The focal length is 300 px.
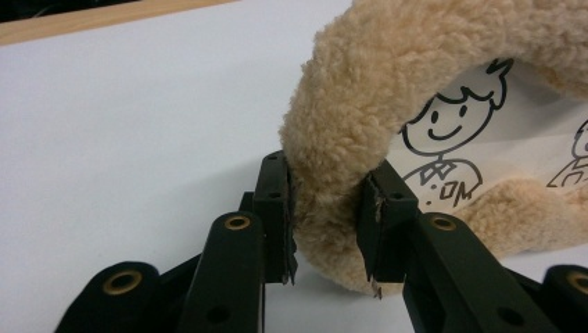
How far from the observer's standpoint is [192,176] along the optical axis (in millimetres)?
179

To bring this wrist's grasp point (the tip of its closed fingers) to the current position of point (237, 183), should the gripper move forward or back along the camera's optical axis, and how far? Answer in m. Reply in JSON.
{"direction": "forward", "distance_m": 0.064}

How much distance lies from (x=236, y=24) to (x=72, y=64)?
0.146 m

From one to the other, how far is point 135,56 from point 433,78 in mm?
255

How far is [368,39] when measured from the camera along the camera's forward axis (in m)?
0.078

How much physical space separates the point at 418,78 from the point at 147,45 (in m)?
0.262

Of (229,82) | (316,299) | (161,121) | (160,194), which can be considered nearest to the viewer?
(316,299)

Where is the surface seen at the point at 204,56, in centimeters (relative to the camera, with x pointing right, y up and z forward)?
(-7.7, 9.5, 25.9)

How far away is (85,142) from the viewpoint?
0.192 meters

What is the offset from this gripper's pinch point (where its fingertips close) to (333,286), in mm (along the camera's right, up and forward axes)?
(9, -50, 30)

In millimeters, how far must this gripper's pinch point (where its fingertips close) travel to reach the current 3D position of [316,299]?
60

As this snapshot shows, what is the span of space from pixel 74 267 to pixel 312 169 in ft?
0.429

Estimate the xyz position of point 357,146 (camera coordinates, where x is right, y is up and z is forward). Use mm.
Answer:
(18, 6, 86)

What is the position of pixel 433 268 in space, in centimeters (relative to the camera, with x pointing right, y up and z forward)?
(2.9, -2.1, 6.3)

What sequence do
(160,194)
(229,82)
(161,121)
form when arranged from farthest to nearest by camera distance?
(229,82)
(161,121)
(160,194)

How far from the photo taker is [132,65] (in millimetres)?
246

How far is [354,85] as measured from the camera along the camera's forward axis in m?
0.081

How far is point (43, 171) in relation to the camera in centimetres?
17.6

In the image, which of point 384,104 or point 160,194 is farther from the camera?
point 160,194

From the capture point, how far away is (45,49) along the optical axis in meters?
0.256

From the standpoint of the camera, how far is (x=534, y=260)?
0.154 metres

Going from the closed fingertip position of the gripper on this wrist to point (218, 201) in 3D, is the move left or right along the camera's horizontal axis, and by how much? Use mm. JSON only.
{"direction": "left", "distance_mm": 52}

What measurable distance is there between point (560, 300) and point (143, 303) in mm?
77

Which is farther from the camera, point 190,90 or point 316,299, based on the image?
point 190,90

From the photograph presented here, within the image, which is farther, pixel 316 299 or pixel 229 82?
pixel 229 82

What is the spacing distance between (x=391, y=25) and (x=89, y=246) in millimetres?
165

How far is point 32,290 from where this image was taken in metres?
0.135
